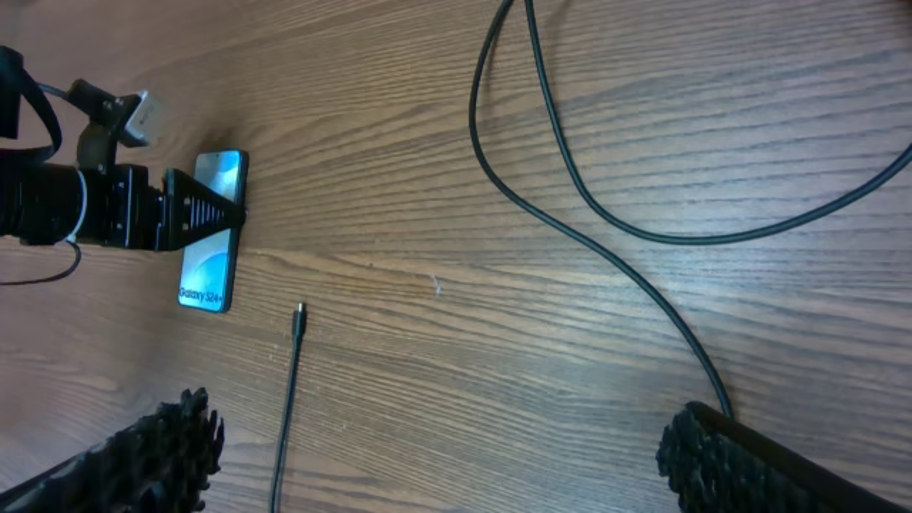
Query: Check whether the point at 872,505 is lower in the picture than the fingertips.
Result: yes
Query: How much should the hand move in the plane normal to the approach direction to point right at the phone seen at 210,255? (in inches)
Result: 9.3 inches left; 4.5 inches down
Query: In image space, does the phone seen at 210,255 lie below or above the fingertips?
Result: above
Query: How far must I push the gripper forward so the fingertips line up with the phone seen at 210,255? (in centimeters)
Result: ~33.1 centimeters
